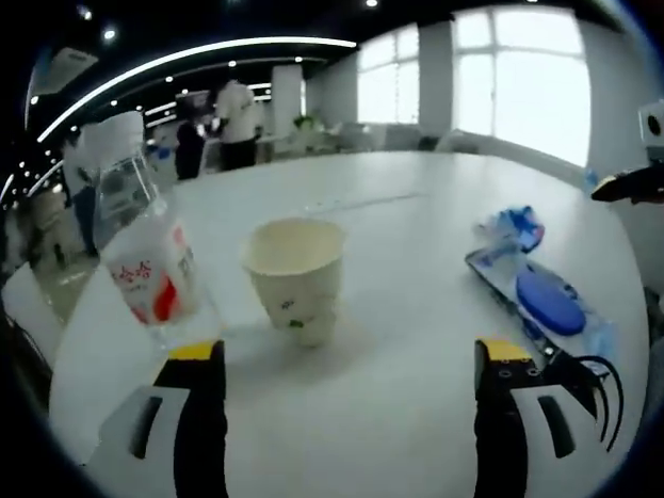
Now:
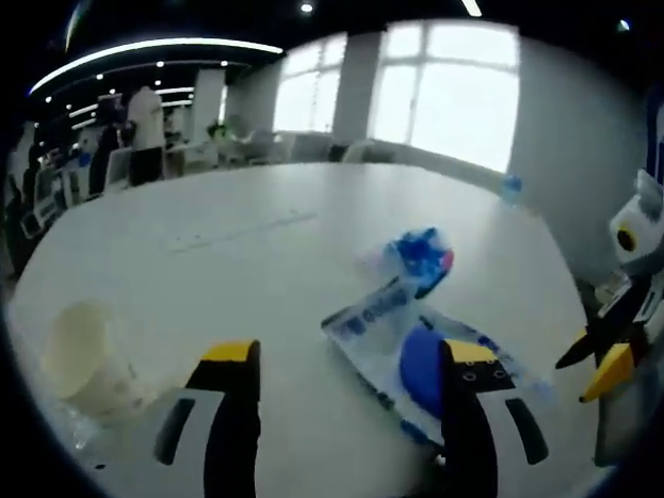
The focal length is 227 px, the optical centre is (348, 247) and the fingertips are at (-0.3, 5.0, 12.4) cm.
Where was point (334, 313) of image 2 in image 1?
[473, 251]
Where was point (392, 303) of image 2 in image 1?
[508, 250]
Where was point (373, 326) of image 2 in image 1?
[497, 263]
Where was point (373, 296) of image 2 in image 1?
[496, 244]
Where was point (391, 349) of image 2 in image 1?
[510, 279]
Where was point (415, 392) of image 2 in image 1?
[529, 305]
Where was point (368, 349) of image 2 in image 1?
[496, 276]
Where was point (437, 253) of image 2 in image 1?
[532, 226]
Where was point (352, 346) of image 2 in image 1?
[486, 272]
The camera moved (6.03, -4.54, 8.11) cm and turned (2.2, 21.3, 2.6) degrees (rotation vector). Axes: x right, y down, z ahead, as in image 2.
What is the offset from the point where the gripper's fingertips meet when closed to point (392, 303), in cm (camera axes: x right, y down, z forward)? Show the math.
Match in image 1: (508, 250)
Lens distortion: noticeable, but triangulation still works here
With the camera's turn undone = (508, 250) rotated by (-2.2, -21.3, -2.6) degrees = (404, 253)
Parallax in y = 253 − 303 = -50 px
Pixels from centre = 253 − 247 = 6 px
Depth = (focal length × move down − pixels from centre × move ahead) ÷ parallax = (227 × (-4.54) − 6 × 8.11) ÷ (-50) = (-1030.58 − 48.66) ÷ (-50) = -1079.24 ÷ (-50) = 21.6 cm
Right of the camera ≈ 4.4 cm
Down from the camera ≈ 5.6 cm
Offset = (right, down, depth) − fingertips = (4.4, 5.6, 21.6) − (-0.3, 5.0, 12.4) = (4.7, 0.6, 9.2) cm
If I closed now, would that point be between the fingertips? no
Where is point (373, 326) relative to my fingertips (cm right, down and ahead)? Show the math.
Match in image 1: (497, 263)
Lens distortion: noticeable, but triangulation still works here
With the camera's turn undone = (497, 263) rotated by (-2.2, -21.3, -2.6) degrees = (397, 265)
Parallax in y = 265 − 326 = -61 px
Pixels from centre = 265 − 247 = 18 px
Depth = (focal length × move down − pixels from centre × move ahead) ÷ parallax = (227 × (-4.54) − 18 × 8.11) ÷ (-61) = (-1030.58 − 145.98) ÷ (-61) = -1176.56 ÷ (-61) = 19.3 cm
Right of the camera ≈ 2.3 cm
Down from the camera ≈ 7.1 cm
Offset = (right, down, depth) − fingertips = (2.3, 7.1, 19.3) − (-0.3, 5.0, 12.4) = (2.6, 2.1, 6.9) cm
If I closed now, would that point be between the fingertips? no
